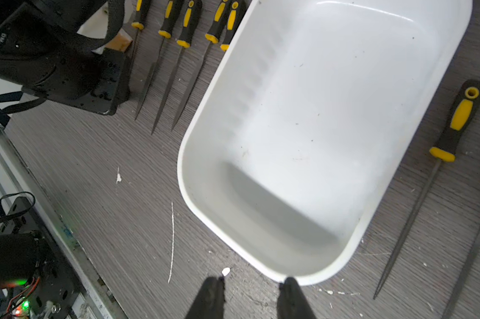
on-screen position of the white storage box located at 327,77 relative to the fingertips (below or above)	Above.
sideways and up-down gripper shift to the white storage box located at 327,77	68 mm to the right and 6 mm up.
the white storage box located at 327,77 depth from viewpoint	275 mm.
